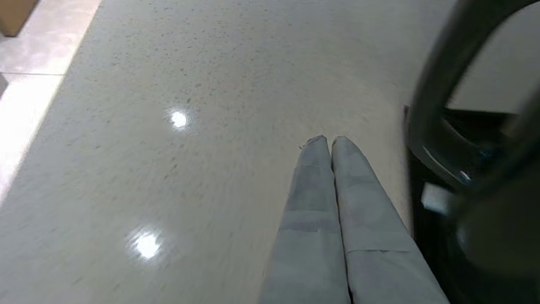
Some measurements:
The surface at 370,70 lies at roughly 41.4 cm from the camera.
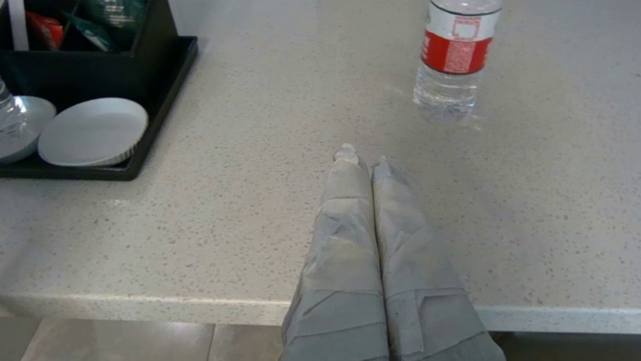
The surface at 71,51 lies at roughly 43.0 cm from the camera.
